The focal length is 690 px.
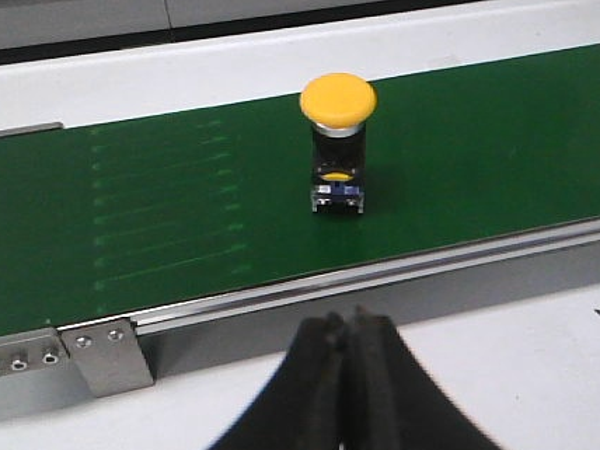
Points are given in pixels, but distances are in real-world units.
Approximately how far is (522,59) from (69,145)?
305 millimetres

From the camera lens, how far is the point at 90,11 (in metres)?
0.584

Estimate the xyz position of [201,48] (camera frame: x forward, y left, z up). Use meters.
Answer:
(0.605, 0.086, 0.155)

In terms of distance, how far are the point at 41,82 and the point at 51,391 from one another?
0.286 meters

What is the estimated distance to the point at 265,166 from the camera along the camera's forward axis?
41.5cm

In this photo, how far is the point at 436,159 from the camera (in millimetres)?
411

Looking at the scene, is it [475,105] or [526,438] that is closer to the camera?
[526,438]

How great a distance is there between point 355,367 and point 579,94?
0.395m

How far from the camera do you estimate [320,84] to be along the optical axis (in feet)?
1.123

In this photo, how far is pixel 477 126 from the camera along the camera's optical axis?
0.428 meters

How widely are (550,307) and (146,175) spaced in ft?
0.852

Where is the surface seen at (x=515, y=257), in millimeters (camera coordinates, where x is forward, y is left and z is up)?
(387, -123, -18)

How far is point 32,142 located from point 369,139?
20.7 centimetres

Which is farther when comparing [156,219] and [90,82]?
[90,82]

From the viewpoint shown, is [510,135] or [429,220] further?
[510,135]

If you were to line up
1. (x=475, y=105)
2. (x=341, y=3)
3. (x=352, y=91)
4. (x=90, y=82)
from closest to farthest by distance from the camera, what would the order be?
1. (x=352, y=91)
2. (x=475, y=105)
3. (x=90, y=82)
4. (x=341, y=3)

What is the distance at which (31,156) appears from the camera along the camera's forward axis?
16.84 inches

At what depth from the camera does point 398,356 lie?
0.101 metres

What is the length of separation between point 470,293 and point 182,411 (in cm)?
18.7

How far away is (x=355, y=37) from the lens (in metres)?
0.610

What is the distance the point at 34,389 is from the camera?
405 millimetres

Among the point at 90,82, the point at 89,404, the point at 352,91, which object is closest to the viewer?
the point at 352,91

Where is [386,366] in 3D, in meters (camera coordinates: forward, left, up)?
(0.098, -0.012, -0.020)
